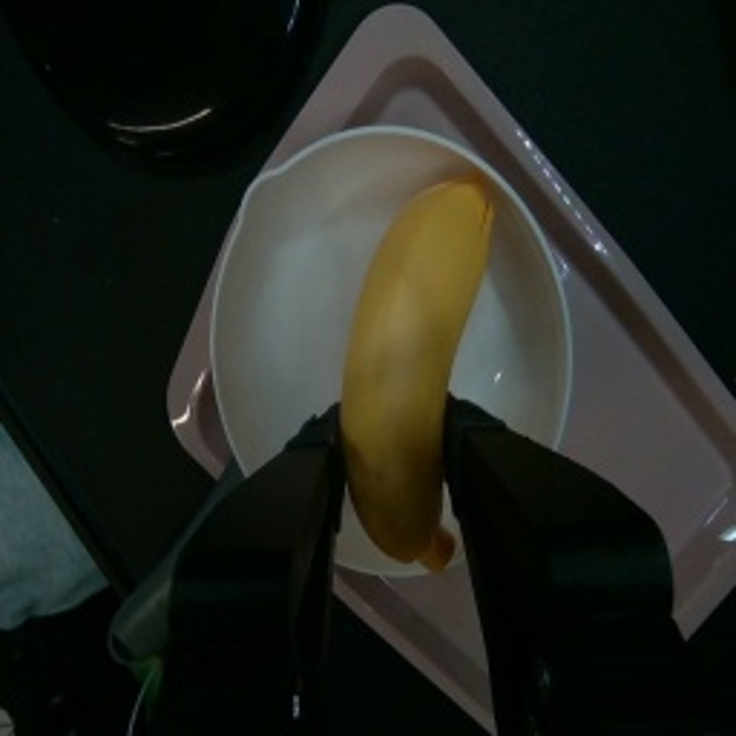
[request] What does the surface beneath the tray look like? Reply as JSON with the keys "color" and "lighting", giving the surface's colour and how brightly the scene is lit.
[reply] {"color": "very dark, nearly black", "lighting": "dim"}
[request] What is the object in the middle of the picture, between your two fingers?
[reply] A yellow banana
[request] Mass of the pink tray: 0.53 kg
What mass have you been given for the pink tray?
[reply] The pink tray's mass is given as 0.53 kg.
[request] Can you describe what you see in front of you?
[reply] My dark gripper fingers are on either side of a yellow banana, which is over a white bowl. The bowl is on a pink tray on a dark surface, and part of a glossy black round object shows at the upper left. The scene is dimly lit.
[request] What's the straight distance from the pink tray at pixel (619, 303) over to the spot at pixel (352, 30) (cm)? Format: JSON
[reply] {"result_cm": 11.4}
